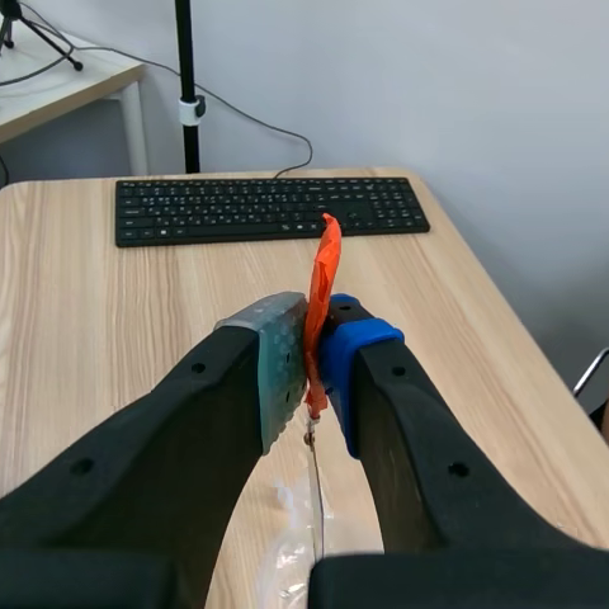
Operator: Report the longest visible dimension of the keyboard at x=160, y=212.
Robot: 41.8 centimetres or so.
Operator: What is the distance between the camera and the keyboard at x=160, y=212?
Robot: Its depth is about 63.0 centimetres.
